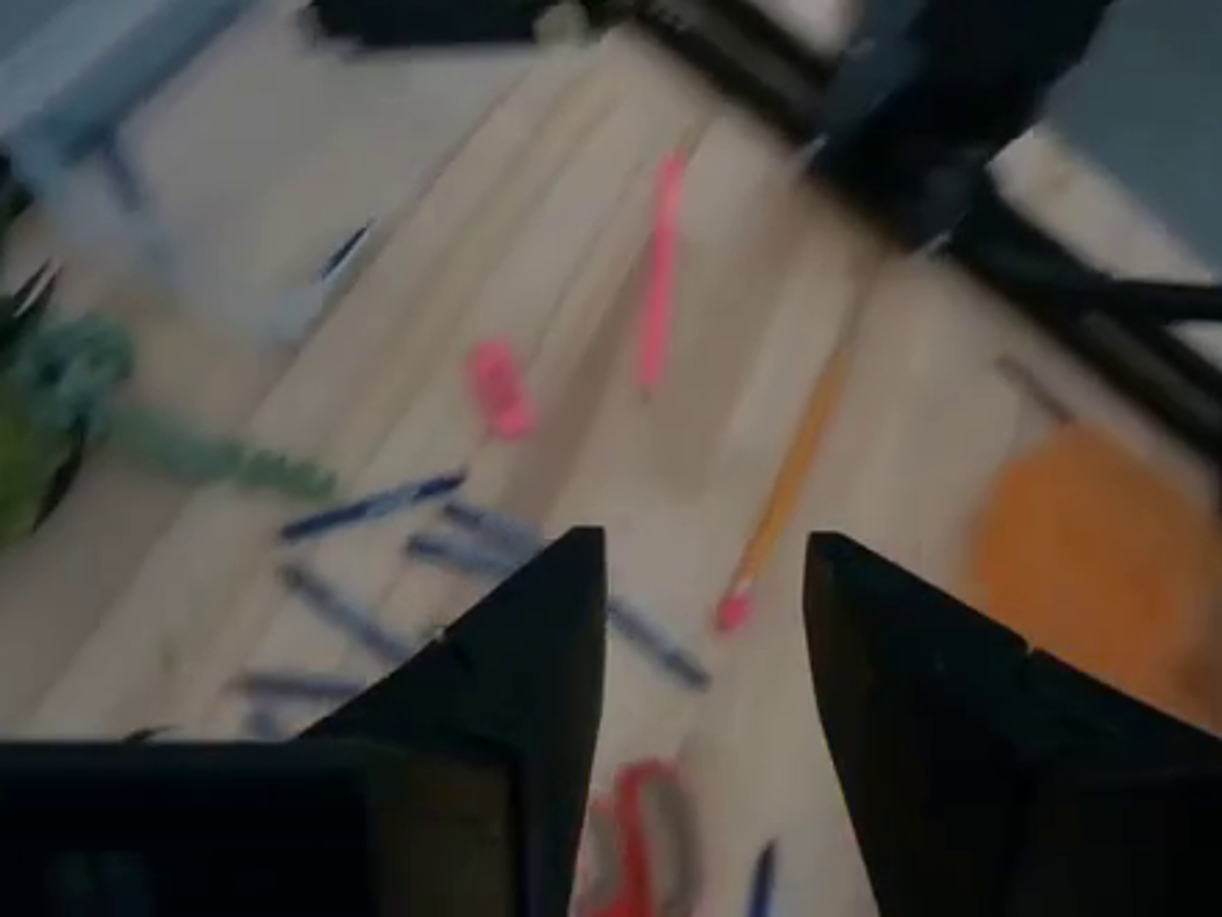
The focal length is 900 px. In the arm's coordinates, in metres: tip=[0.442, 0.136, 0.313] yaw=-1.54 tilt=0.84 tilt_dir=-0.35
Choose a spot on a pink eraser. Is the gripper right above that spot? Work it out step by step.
Pink eraser: pixel (495, 370)
Spot straight below the gripper: (375, 754)
Error right in the image ≈ 0.037 m
Error up in the image ≈ 0.185 m
Image right, in the arm's axes = (cos(yaw), sin(yaw)) = (cos(-1.54), sin(-1.54)) = (0.031, -1.000)
Image up, in the arm's axes = (-sin(yaw), cos(yaw)) = (1.000, 0.031)
Move = error right × image right + error up × image up = 0.037 × (0.031, -1.000) + 0.185 × (1.000, 0.031) = (0.186, -0.031) m
Goal = tip + move = (0.442, 0.136) + (0.186, -0.031) = (0.628, 0.105) m
Distance to move = √(0.186² + (-0.031)²) = 0.189 m
Lined up (within 0.02 m)? 0.189 ≥ 0.02, so no
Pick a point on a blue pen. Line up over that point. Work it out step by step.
Blue pen: pixel (390, 501)
Spot straight below the gripper: (375, 754)
Error right in the image ≈ -0.008 m
Error up in the image ≈ 0.109 m
Image right, in the arm's axes = (cos(yaw), sin(yaw)) = (cos(-1.54), sin(-1.54)) = (0.031, -1.000)
Image up, in the arm's axes = (-sin(yaw), cos(yaw)) = (1.000, 0.031)
Move = error right × image right + error up × image up = -0.008 × (0.031, -1.000) + 0.109 × (1.000, 0.031) = (0.109, 0.011) m
Goal = tip + move = (0.442, 0.136) + (0.109, 0.011) = (0.551, 0.147) m
Distance to move = √(0.109² + 0.011²) = 0.110 m
Lined up before moving (within 0.02 m)? 0.110 ≥ 0.02, so no
